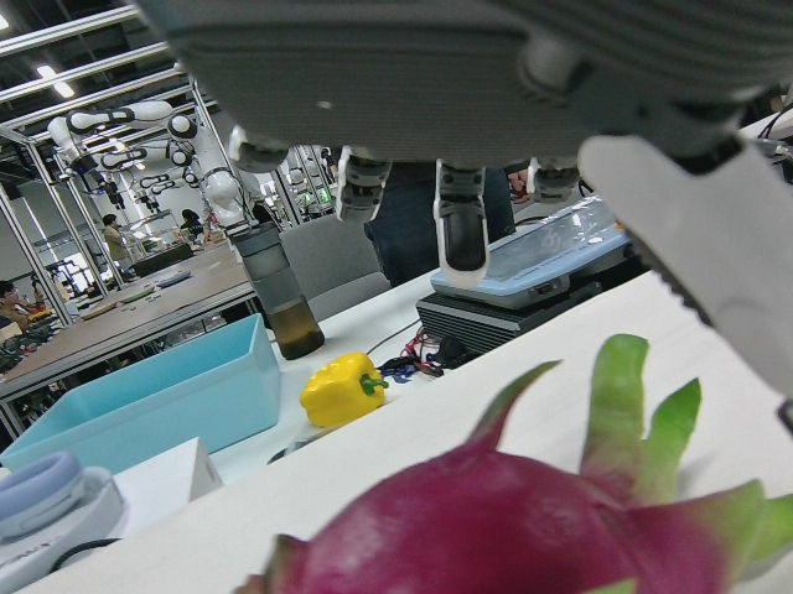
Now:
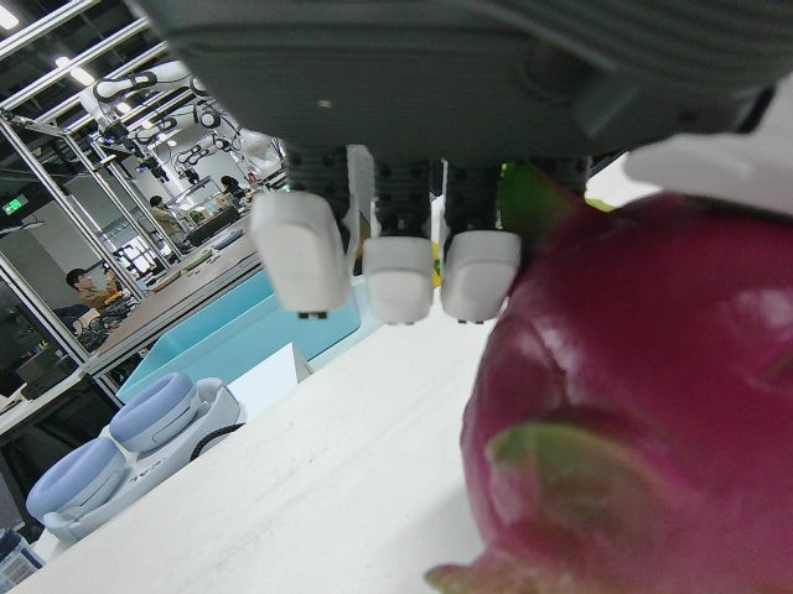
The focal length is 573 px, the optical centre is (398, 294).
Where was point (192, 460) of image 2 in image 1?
[50, 574]
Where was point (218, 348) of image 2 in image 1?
[122, 425]
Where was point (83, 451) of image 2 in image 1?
out of view
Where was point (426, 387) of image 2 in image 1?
hidden
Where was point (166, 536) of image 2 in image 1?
out of view
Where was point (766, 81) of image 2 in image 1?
on the gripper
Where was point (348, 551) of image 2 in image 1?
out of view
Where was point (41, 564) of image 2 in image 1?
out of view
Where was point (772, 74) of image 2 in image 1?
on the gripper
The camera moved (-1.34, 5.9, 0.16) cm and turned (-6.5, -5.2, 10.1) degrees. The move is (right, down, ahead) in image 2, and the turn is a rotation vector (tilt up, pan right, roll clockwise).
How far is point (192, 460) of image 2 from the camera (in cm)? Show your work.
In image 1: (50, 574)
Lens distortion: small
Without the rotation = (50, 574) rotated by (6.5, 5.2, -10.1) degrees = (176, 534)
Disparity in y = 534 - 460 = 74 px
Pixels from centre = 534 - 294 = 240 px
Depth = (focal length · move down - pixels from centre · move ahead) / disparity = (573 · 5.9 - 240 · 0.16) / 74 = (3380.7 - 38.4) / 74 = 3342.3 / 74 = 45.2 cm
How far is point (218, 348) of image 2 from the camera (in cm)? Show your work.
In image 1: (122, 425)
Lens distortion: small
Without the rotation = (122, 425) rotated by (6.5, 5.2, -10.1) degrees = (208, 394)
Disparity in y = 394 - 348 = 46 px
Pixels from centre = 394 - 294 = 100 px
Depth = (focal length · move down - pixels from centre · move ahead) / disparity = (573 · 5.9 - 100 · 0.16) / 46 = (3380.7 - 16) / 46 = 3364.7 / 46 = 73.1 cm
